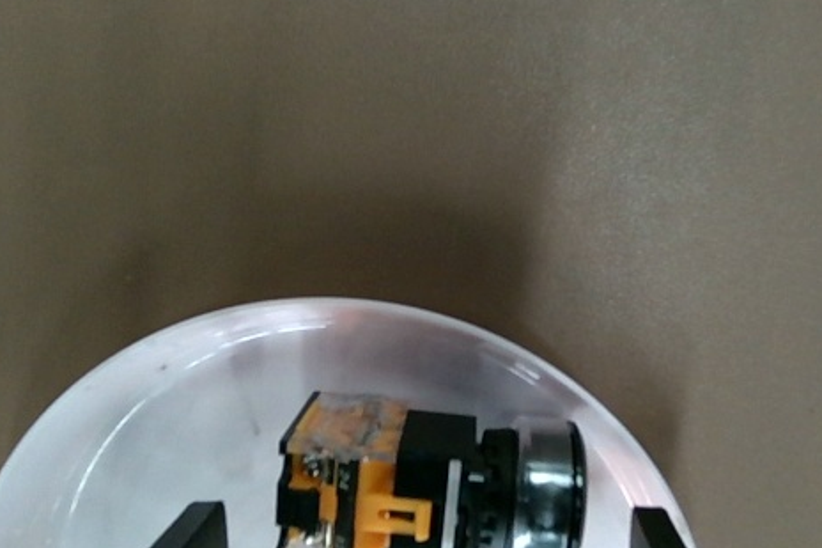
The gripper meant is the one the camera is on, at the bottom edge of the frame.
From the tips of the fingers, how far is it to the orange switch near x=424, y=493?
2.9 cm
